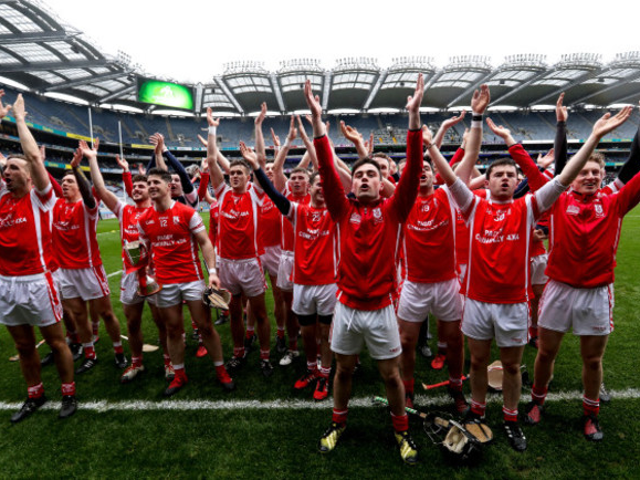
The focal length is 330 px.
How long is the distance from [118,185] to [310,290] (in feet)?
146

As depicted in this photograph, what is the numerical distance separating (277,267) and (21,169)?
3251 millimetres

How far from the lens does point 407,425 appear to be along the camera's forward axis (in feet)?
9.42

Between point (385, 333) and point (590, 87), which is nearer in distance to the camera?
point (385, 333)

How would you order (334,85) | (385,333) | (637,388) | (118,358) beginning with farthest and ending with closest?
(334,85) → (118,358) → (637,388) → (385,333)

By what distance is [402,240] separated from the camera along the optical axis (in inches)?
143

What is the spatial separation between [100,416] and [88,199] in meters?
2.50

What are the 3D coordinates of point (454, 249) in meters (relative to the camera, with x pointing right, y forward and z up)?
(1.38, 3.42, -0.10)

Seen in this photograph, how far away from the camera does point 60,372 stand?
139 inches

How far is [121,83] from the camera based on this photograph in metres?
37.2

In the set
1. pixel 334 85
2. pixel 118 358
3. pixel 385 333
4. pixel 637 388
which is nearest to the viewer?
pixel 385 333

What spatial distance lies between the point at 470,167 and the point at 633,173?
136 centimetres

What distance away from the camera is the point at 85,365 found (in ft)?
14.2

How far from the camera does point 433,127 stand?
156ft

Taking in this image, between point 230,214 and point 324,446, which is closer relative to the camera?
point 324,446

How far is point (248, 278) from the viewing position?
422 cm

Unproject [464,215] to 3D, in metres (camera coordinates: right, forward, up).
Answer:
(1.34, 3.09, 0.23)

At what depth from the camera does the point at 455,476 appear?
8.45 feet

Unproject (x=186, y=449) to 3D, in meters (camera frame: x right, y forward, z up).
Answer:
(-1.20, 2.92, -1.87)

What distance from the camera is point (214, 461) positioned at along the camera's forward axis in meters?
2.77

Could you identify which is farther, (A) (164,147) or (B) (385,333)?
(A) (164,147)

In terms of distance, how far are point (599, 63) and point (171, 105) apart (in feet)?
159

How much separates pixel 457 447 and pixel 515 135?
53.8 m
